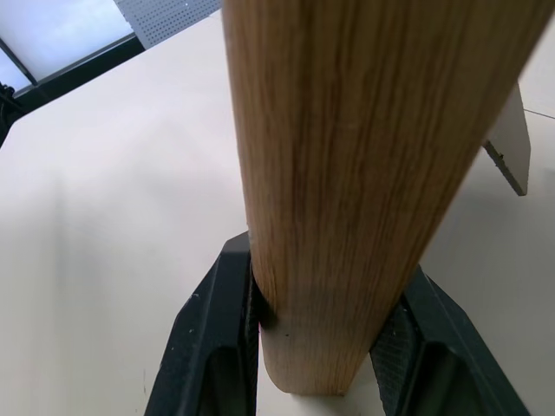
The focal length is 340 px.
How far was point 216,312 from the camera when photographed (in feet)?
0.190

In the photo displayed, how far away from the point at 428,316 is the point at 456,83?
0.040m

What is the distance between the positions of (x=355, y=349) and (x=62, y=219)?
0.264m

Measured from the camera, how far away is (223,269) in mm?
66

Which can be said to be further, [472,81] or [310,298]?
[310,298]

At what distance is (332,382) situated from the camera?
3.81 inches

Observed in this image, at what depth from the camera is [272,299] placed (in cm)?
6.4

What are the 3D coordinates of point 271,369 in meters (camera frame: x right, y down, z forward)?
(-0.002, 0.046, 0.096)

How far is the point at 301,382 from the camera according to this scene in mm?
99

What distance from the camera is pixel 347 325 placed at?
0.067m

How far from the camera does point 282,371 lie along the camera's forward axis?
0.093 meters

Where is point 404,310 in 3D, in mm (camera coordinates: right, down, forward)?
(23, 19, 62)

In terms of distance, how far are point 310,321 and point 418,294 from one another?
0.021 meters

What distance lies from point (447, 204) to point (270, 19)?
0.115 feet

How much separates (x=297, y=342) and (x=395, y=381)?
0.021 m

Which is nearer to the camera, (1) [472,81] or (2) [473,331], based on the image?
(1) [472,81]

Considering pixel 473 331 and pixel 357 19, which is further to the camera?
pixel 473 331

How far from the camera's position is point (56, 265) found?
0.222 metres

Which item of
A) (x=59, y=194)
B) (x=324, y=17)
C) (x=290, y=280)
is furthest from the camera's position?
(x=59, y=194)

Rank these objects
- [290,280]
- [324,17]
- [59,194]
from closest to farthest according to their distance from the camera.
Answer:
[324,17]
[290,280]
[59,194]

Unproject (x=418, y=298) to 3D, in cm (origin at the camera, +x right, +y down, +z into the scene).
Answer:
(2.6, 1.7, 6.3)

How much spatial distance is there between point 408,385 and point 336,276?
2.5 cm

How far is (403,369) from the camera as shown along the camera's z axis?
61 millimetres
